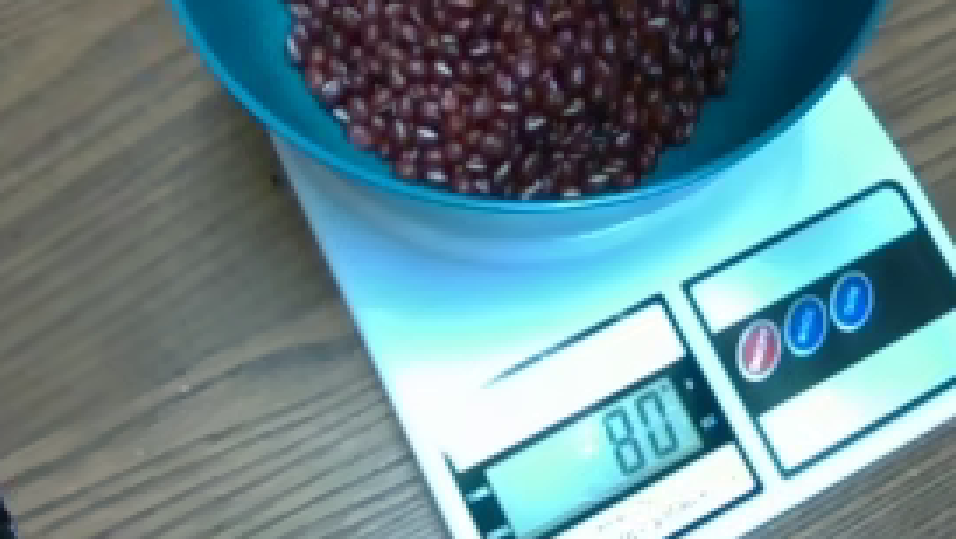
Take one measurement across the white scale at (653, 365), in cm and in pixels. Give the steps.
Physical span ~ 15.1 cm
Edge pixels: (393, 404), (906, 163)
Span in pixels = sqrt((906 - 393)**2 + (404 - 163)**2) = 567 px
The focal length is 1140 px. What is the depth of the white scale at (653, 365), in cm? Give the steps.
Depth = focal length * physical span / span in pixels = 1140 * 15.1 / 567 = 30.4 cm
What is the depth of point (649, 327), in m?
0.293
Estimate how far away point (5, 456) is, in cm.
29.3
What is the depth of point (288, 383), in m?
0.303
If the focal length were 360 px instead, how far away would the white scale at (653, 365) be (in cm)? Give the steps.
Depth = focal length * physical span / span in pixels = 360 * 15.1 / 567 = 9.6 cm
